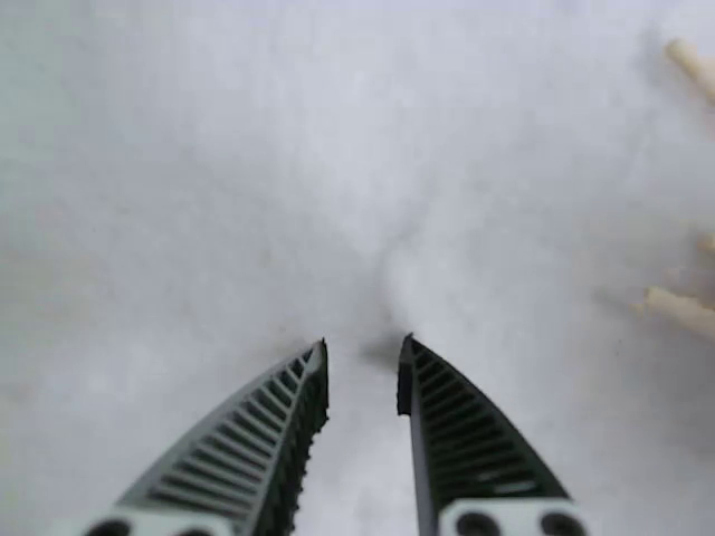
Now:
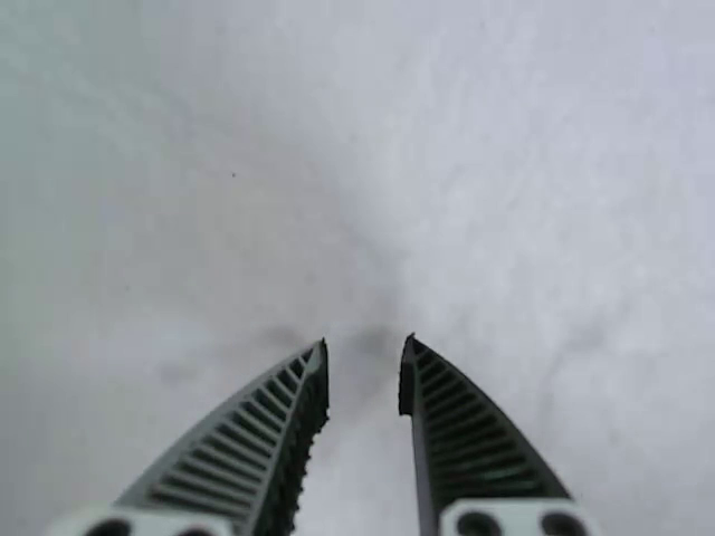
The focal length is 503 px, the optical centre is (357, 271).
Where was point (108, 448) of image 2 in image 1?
[6, 482]
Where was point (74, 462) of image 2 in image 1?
out of view
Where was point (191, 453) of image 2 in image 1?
on the gripper
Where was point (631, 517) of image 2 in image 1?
[523, 408]
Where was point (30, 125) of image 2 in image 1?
out of view
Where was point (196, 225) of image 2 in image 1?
out of view
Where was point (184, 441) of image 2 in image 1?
on the gripper
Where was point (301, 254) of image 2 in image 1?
[91, 252]
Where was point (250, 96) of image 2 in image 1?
out of view
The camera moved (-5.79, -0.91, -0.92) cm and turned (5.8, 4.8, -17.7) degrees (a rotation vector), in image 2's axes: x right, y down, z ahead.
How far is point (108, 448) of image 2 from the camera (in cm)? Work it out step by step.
Match in image 1: (6, 482)
Lens distortion: small
Without the rotation = (6, 482) rotated by (-5.8, -4.8, 17.7) degrees = (-139, 422)
Shift in x = -139 - 108 = -247 px
Pixels from centre = -139 - 357 = -496 px
Depth = (focal length * move right - pixels from centre * move ahead) / shift = (503 * (-5.79) - (-496) * (-0.92)) / (-247) = (-2912.37 - 456.32) / (-247) = -3368.69 / (-247) = 13.6 cm
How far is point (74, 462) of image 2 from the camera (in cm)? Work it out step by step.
Match in image 1: out of view, so can't triangulate
Estimated depth: about 13.5 cm
